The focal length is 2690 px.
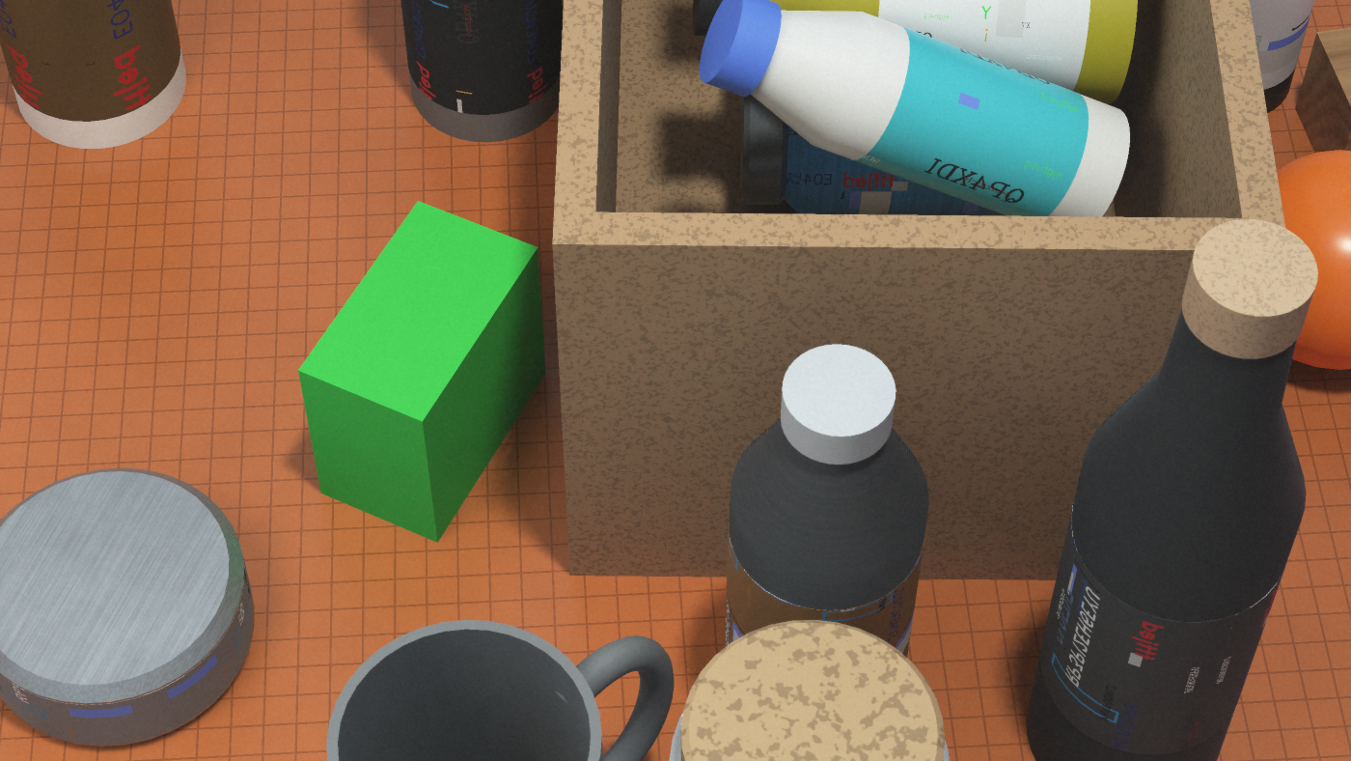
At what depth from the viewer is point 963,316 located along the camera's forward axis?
0.753 metres

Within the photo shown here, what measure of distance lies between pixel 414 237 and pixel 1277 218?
0.913 feet

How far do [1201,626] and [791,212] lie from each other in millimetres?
278

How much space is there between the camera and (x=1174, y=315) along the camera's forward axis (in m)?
0.752

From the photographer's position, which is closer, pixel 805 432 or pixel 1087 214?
pixel 805 432

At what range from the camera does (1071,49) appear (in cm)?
84.6

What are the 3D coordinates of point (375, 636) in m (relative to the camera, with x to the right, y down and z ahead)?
(-0.095, 0.081, 0.853)

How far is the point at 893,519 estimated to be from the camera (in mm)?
730

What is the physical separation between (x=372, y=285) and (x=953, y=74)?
194 mm

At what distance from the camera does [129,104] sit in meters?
0.960

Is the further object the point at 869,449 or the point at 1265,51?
the point at 1265,51

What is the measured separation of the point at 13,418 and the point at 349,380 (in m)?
0.144

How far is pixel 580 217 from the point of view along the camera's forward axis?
73.5 centimetres

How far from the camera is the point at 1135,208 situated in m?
0.910

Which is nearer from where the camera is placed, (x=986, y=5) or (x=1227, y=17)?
(x=1227, y=17)

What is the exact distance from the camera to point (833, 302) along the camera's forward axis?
749 mm

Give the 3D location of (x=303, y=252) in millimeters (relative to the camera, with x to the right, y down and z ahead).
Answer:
(-131, -45, 945)

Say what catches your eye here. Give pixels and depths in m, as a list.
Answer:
- can (120, 606): 0.818 m
- bottle (828, 506): 0.721 m
